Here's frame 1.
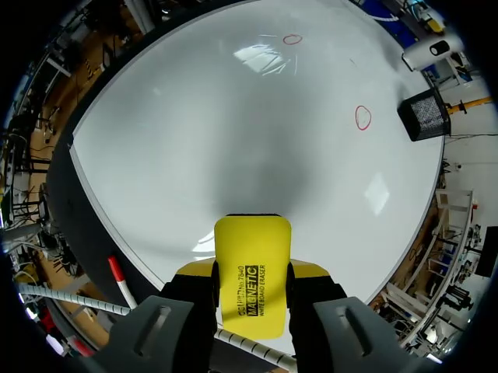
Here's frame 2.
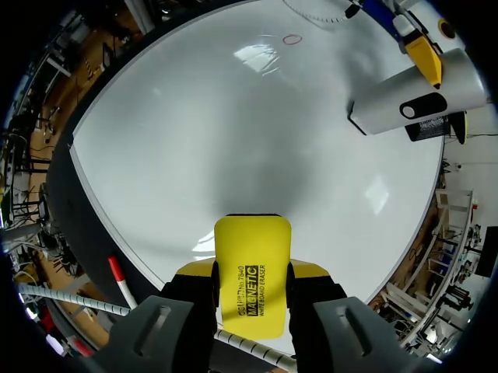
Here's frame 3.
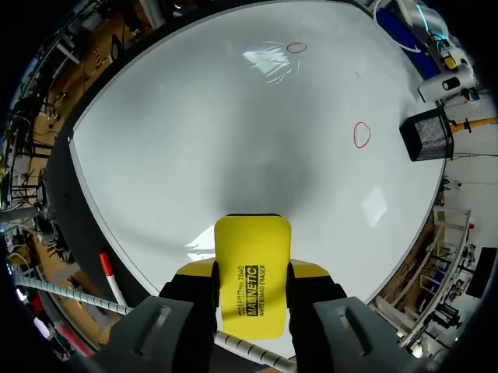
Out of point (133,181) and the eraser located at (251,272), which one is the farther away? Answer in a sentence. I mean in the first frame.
I'd go with point (133,181).
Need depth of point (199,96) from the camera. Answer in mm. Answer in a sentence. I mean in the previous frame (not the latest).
It's about 159 mm away.
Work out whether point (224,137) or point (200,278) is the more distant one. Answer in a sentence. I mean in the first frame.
Point (224,137) lies farther out.
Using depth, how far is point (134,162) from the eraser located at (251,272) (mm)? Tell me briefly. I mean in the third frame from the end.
Around 172 mm, point to point.
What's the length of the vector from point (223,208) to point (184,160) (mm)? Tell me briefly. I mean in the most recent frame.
Looks like 66 mm.
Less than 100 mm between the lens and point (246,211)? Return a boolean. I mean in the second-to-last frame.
False
